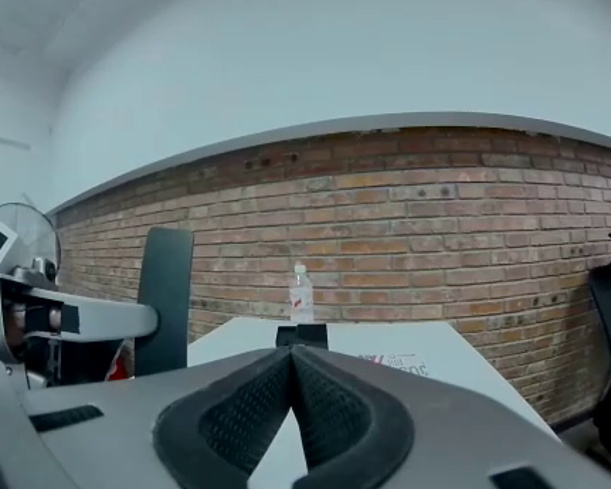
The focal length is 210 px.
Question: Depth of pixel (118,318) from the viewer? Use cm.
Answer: ~12.2 cm

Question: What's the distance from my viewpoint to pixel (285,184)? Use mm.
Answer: ~806 mm

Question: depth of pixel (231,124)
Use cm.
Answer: ~70.2 cm

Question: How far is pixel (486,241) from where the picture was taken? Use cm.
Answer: ~64.2 cm

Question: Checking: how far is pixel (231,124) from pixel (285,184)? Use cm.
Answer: ~30.8 cm

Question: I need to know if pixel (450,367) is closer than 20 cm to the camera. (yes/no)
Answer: no

